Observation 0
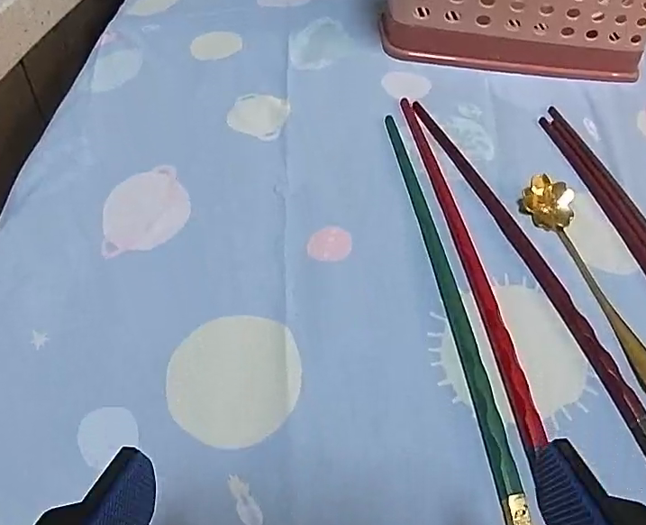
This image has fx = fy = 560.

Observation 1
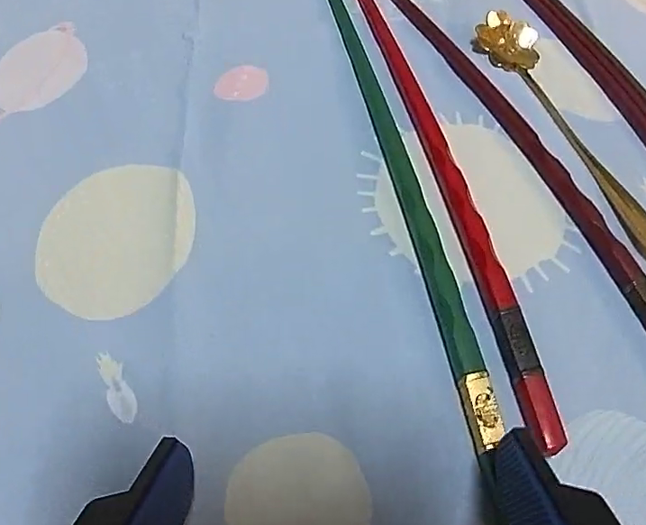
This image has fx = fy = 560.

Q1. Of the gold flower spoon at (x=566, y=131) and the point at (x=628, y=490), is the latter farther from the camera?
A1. No

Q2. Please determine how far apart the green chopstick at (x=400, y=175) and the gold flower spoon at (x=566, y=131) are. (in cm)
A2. 6.9 cm

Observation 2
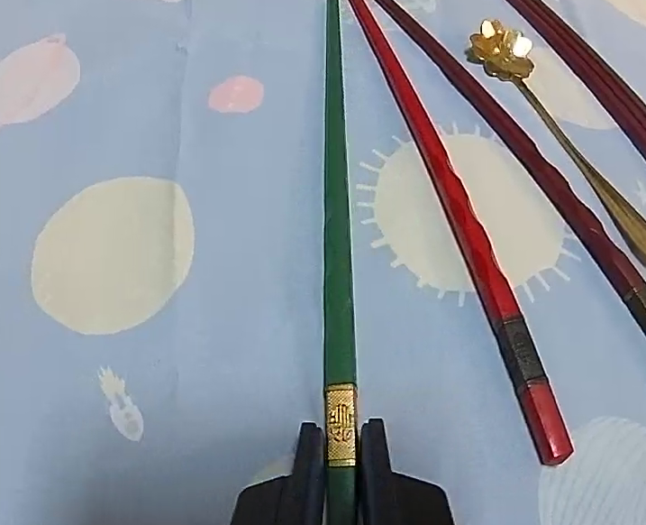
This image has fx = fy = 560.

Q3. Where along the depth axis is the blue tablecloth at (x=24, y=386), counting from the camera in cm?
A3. 12.9 cm

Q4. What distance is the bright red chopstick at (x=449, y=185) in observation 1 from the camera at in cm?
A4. 16.5 cm

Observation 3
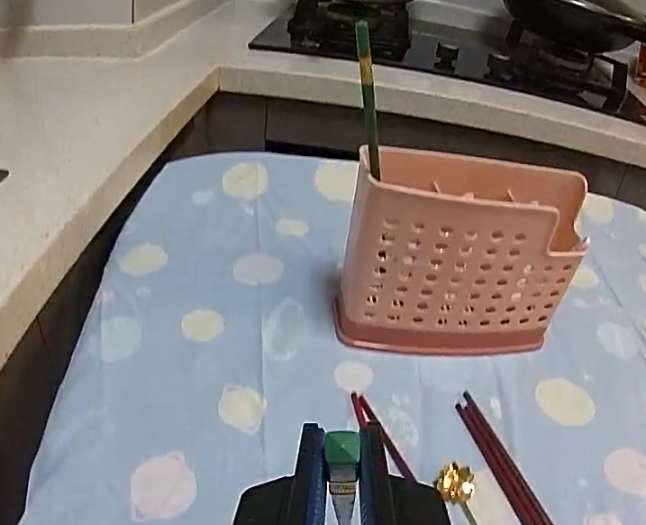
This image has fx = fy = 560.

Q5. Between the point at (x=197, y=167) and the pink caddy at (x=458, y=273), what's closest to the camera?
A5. The pink caddy at (x=458, y=273)

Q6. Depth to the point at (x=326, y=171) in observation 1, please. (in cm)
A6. 16.9 cm

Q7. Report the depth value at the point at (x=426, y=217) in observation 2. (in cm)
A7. 16.2 cm

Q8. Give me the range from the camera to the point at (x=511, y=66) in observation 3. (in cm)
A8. 97.4 cm

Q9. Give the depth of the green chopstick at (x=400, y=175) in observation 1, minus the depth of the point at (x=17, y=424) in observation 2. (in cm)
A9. 4.5 cm

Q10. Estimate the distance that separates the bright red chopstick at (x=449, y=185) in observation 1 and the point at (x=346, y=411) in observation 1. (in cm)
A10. 7.6 cm

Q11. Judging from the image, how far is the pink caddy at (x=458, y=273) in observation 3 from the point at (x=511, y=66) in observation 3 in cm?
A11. 74.5 cm

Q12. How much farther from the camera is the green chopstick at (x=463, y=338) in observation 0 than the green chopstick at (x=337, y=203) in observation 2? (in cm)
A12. 4.5 cm

